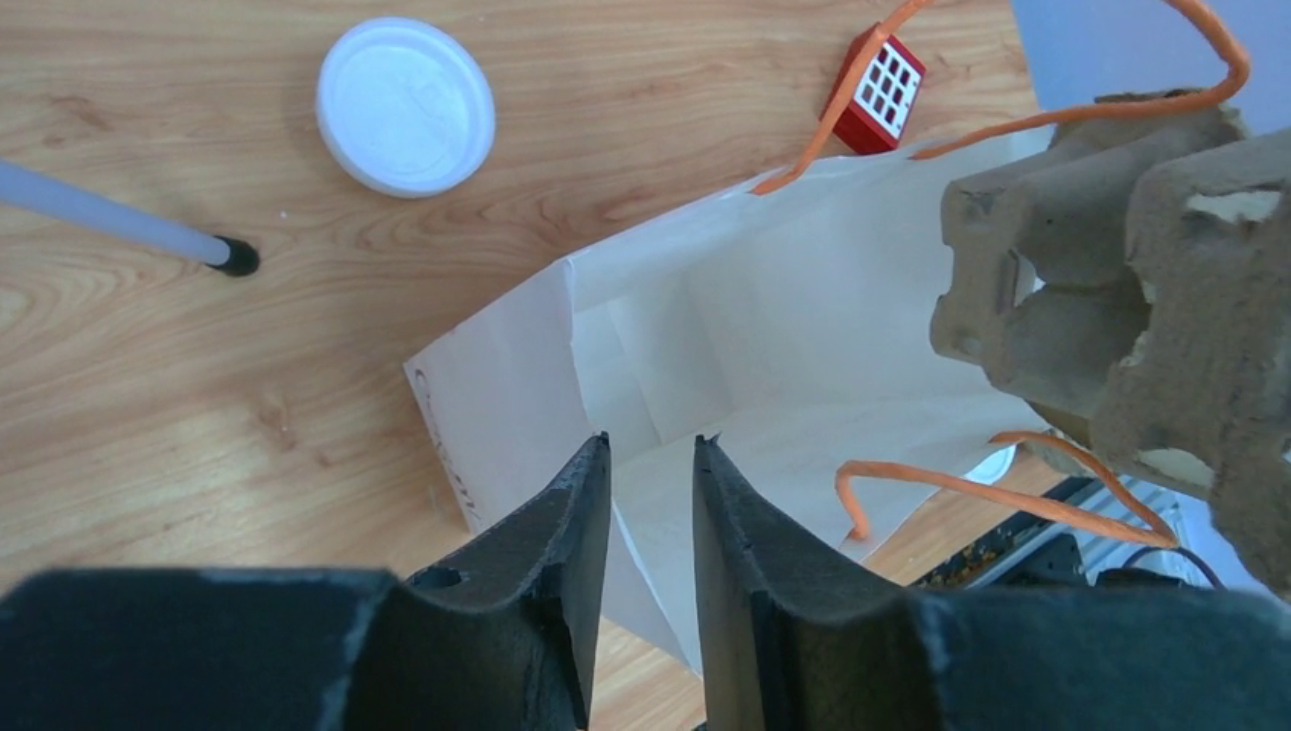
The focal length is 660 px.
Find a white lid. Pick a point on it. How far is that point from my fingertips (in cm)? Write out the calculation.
Where the fingertips would meet: at (651, 449), depth ≈ 14.9 cm
White lid: at (405, 98), depth ≈ 36.7 cm
Ahead = object depth − fingertip depth = 36.7 − 14.9 = 21.8 cm
Right of the fingertips ≈ -14.0 cm
Down from the fingertips ≈ -17.1 cm
Distance = √(ahead² + right² + down²) = √(21.8² + (-14.0)² + (-17.1)²) = 31.0 cm
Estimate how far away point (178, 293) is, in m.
0.34
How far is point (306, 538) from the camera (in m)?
0.36
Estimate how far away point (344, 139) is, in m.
0.35
